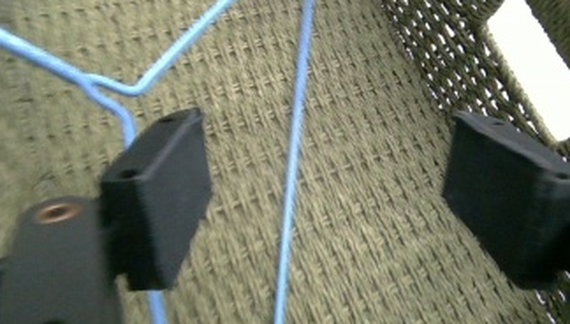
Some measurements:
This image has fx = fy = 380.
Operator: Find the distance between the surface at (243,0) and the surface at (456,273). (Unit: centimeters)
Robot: 22.7 cm
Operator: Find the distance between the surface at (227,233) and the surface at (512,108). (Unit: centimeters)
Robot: 17.9 cm
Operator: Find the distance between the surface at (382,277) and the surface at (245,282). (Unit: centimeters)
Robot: 7.8 cm
